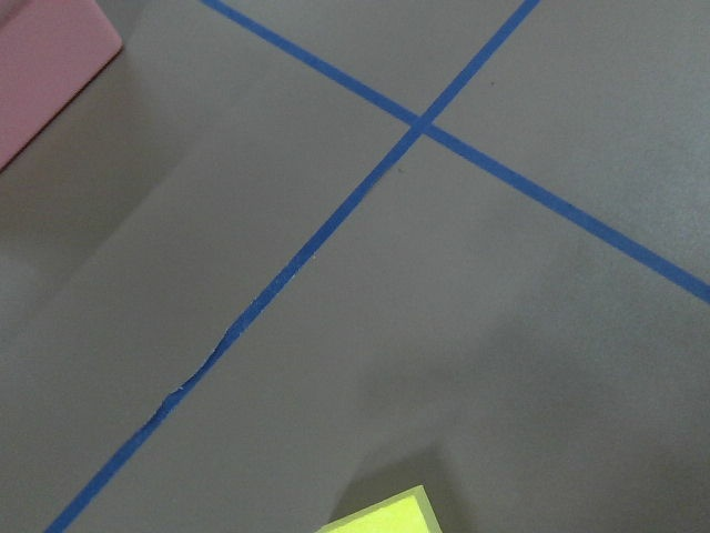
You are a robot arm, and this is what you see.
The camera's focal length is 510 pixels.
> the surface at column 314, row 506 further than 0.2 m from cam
yep
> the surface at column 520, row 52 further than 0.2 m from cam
yep
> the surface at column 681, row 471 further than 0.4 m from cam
nope
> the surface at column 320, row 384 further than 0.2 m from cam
yep
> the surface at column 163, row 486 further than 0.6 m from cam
nope
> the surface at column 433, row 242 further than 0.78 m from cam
nope
